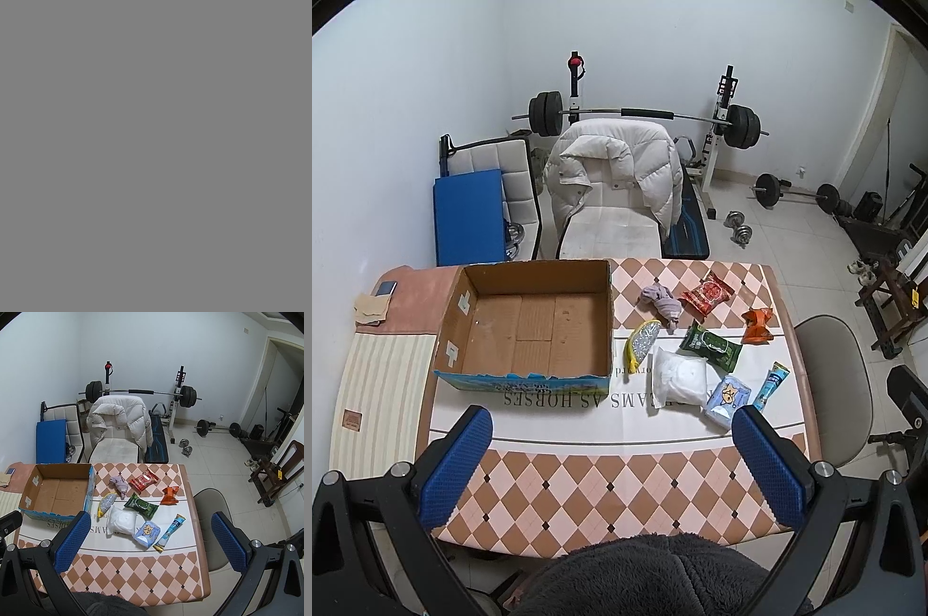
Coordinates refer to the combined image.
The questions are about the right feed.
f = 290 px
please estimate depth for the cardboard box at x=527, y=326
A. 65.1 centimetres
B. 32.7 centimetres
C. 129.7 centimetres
A
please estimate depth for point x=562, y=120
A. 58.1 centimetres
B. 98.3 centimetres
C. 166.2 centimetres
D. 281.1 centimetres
C
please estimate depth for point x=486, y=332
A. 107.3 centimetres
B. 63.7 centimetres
B
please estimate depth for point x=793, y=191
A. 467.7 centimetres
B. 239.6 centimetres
B
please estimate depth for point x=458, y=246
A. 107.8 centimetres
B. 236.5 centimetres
A
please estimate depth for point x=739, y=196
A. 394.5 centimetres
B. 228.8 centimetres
B
